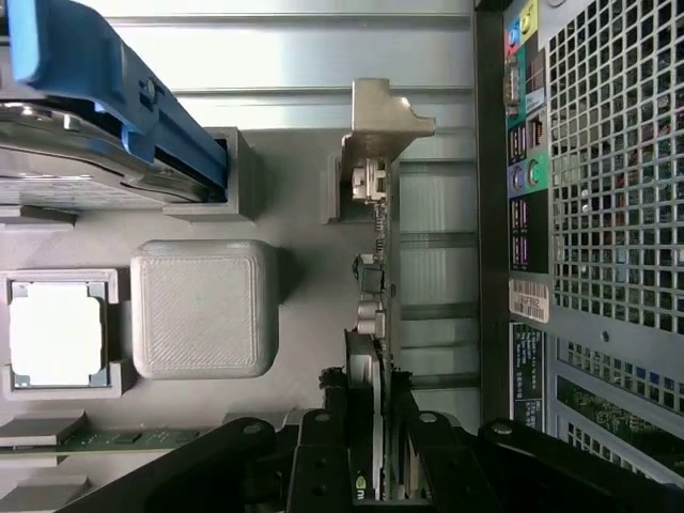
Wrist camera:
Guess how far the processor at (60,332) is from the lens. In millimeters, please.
The depth is 204 millimeters.
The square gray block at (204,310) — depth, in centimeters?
It's roughly 8.4 centimeters from the lens.
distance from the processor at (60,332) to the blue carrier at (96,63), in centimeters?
Roughly 17.6 centimeters.
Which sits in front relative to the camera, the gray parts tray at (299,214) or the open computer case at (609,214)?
The open computer case, it seems.
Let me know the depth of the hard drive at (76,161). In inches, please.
The hard drive at (76,161) sits about 4.0 inches away.
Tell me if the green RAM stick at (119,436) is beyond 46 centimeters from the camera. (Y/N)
N
